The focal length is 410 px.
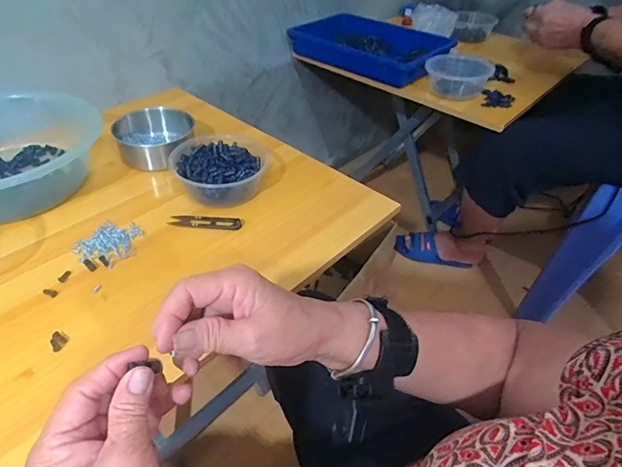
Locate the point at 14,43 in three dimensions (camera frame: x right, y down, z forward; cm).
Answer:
(-46.0, -29.5, 62.2)

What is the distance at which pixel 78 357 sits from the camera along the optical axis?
1.330 feet

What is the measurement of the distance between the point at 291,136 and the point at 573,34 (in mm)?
680

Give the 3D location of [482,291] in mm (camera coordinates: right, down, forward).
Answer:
(442, 149, 1090)

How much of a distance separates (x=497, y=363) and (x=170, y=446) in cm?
61.7

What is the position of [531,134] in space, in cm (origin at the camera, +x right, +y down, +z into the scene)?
(41.4, -18.7, 79.9)

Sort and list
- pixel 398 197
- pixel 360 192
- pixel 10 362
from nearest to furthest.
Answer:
pixel 10 362
pixel 360 192
pixel 398 197

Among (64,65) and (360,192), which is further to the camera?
(64,65)

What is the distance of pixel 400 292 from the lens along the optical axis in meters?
1.04

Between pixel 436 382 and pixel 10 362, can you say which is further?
pixel 10 362

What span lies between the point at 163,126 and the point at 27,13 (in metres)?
0.25

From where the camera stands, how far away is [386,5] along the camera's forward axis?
105.1 cm

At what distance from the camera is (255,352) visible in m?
0.25

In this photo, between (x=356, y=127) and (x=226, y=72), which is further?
(x=356, y=127)

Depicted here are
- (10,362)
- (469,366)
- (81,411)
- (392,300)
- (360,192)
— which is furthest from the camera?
(392,300)

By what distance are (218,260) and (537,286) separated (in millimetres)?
772

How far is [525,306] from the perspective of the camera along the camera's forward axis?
977 millimetres

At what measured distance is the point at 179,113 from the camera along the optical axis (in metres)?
0.67

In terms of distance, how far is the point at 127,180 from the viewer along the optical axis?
2.091ft

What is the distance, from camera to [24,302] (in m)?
0.44

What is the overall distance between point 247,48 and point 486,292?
0.83m

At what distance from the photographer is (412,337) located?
0.31 m

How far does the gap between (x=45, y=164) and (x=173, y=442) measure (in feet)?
1.69
